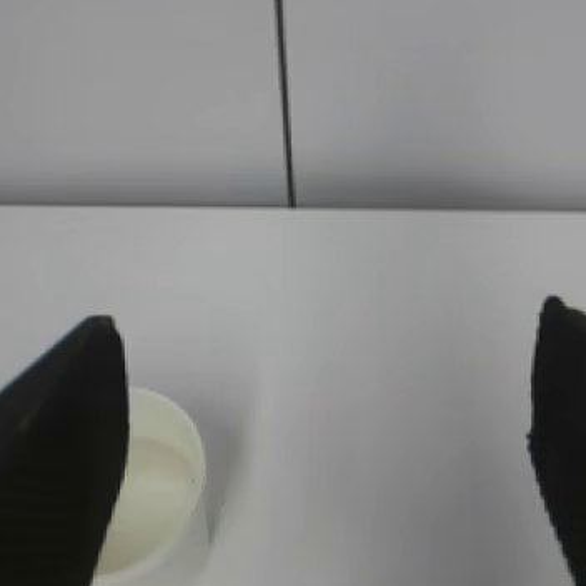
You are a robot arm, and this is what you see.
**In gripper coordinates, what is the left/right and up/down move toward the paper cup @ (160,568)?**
left 62 millimetres and down 184 millimetres

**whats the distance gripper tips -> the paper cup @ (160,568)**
231 millimetres

